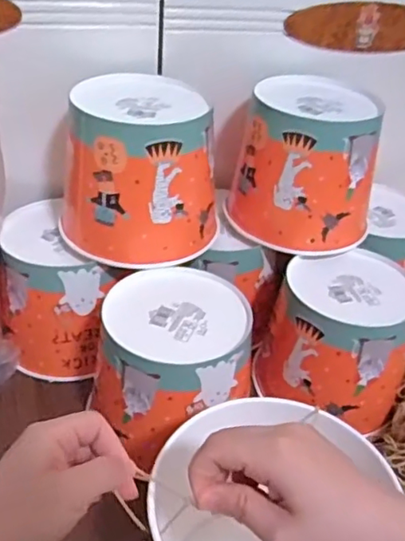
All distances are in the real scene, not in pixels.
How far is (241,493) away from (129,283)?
26.3 cm

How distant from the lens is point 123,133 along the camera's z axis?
48.9 cm

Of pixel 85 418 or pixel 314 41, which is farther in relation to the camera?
pixel 314 41

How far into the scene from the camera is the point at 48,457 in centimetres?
30.5

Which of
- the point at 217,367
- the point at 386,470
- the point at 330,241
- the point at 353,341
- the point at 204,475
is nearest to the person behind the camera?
the point at 204,475

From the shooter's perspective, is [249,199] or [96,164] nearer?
[96,164]

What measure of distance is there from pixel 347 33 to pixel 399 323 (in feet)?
1.06

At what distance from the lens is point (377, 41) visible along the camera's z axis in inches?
25.12

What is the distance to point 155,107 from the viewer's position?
541 millimetres

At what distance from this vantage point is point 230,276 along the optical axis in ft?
1.95

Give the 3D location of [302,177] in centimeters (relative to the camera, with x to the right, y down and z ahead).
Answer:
(9.6, -8.9, 55.1)

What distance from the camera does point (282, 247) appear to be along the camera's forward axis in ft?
1.94

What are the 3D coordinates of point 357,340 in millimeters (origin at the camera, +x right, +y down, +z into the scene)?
(140, 63, 511)

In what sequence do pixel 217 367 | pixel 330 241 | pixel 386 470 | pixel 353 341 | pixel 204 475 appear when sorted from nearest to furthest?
pixel 204 475 → pixel 386 470 → pixel 217 367 → pixel 353 341 → pixel 330 241

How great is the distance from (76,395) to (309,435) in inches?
13.66

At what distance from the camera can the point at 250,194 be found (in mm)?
588

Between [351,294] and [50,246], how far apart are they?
30.6 cm

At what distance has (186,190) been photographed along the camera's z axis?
52.8 centimetres

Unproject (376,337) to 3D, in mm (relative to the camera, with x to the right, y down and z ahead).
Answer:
(157, 61, 513)

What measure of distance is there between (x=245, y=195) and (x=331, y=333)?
17.2cm

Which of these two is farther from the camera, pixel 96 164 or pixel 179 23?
pixel 179 23

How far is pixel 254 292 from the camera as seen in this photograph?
0.62m
